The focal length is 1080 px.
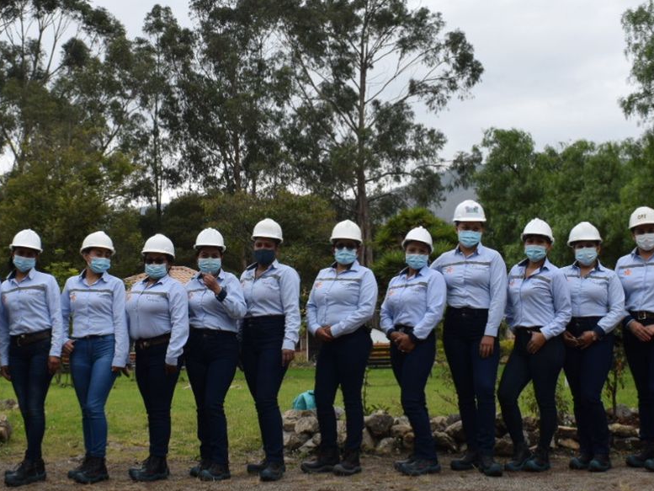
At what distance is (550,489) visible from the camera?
26.5 feet

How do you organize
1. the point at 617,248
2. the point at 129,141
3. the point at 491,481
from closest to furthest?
the point at 491,481 → the point at 617,248 → the point at 129,141

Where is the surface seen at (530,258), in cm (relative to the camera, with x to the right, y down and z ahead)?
(168, 10, 895)

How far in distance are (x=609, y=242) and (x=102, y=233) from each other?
33.4 m

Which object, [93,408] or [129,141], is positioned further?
[129,141]

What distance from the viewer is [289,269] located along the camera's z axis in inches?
353

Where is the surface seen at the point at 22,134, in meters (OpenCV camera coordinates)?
(-13.77, -5.02, 48.27)

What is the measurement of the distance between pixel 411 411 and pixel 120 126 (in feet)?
151

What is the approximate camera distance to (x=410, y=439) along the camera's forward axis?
32.6 feet

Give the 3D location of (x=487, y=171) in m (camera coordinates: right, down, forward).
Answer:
(8.68, -4.02, 58.49)

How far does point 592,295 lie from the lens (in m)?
8.90

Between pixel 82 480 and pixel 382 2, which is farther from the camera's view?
pixel 382 2

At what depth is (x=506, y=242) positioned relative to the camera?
190 ft

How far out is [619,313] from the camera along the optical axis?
29.1 feet

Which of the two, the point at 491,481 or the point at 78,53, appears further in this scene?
the point at 78,53

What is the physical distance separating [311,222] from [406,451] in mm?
31161

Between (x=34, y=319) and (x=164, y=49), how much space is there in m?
47.8

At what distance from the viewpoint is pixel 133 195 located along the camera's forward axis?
5072 cm

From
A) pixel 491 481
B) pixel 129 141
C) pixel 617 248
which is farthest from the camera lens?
pixel 129 141

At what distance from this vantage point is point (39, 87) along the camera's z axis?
4815 cm

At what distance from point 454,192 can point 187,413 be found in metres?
40.0

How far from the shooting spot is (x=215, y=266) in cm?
891

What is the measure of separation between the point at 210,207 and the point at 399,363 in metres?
33.8
